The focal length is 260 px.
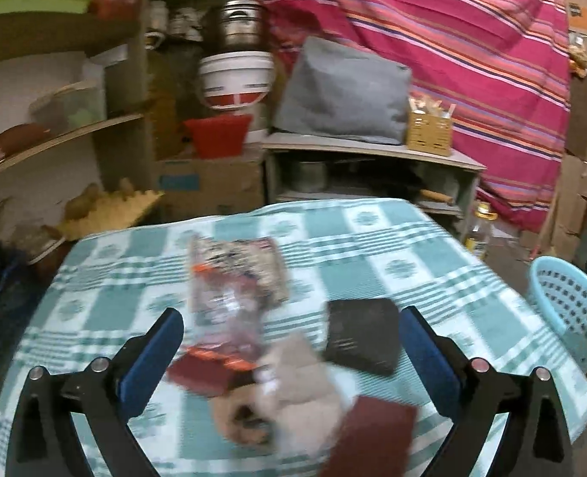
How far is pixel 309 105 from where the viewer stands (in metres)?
0.880

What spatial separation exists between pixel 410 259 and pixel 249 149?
670 millimetres

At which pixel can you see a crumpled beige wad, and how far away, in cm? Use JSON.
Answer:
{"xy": [302, 383], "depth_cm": 17.3}

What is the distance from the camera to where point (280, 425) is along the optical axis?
6.09 inches

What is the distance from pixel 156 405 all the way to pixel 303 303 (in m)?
0.199

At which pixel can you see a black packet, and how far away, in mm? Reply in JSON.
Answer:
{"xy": [362, 341], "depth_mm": 205}

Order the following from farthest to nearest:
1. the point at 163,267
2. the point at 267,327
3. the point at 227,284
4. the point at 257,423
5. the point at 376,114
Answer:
1. the point at 376,114
2. the point at 163,267
3. the point at 267,327
4. the point at 227,284
5. the point at 257,423

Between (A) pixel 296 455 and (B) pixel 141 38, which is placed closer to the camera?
(A) pixel 296 455

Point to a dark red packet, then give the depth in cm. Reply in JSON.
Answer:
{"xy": [368, 445], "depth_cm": 14.7}

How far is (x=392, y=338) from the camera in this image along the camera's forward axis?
20.8 centimetres

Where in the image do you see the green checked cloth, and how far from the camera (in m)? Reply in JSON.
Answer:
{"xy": [396, 238], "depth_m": 0.424}

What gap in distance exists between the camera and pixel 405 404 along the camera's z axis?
0.571ft

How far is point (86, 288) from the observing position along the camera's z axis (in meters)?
0.302

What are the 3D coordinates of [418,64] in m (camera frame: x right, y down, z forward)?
(0.537, -0.740, 0.851)

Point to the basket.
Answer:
(571, 306)

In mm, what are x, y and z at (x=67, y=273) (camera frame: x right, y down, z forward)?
(-389, 61, 327)

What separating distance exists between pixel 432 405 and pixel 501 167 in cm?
137.9

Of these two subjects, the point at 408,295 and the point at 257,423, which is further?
the point at 408,295

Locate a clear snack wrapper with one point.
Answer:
(234, 281)

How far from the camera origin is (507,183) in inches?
41.63

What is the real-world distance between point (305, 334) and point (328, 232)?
216 mm

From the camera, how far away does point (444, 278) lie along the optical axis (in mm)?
327

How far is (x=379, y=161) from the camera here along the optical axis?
101.6 cm
